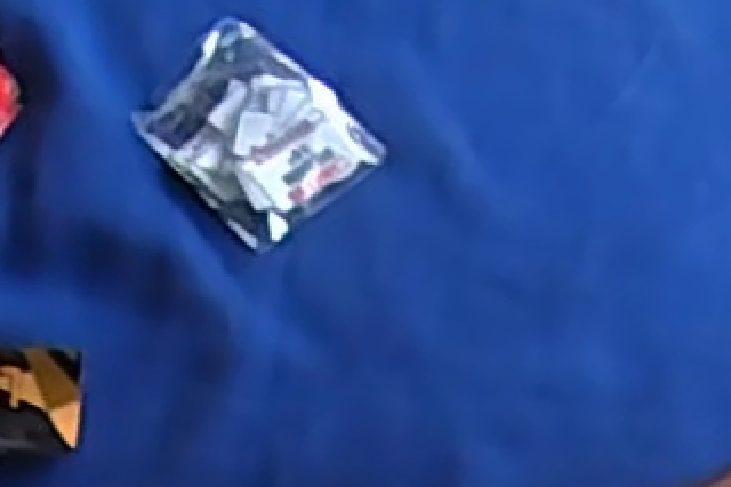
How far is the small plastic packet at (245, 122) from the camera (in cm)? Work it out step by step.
Endpoints: (207, 32), (355, 183)
Physical span ≈ 7.4 cm
Span in the image = sqrt((355 - 207)^2 + (183 - 32)^2) = 211 px
Focal length ≈ 1550 px
Distance = focal length * physical span / span in the image = 1550 * 7.4 / 211 = 54.4 cm
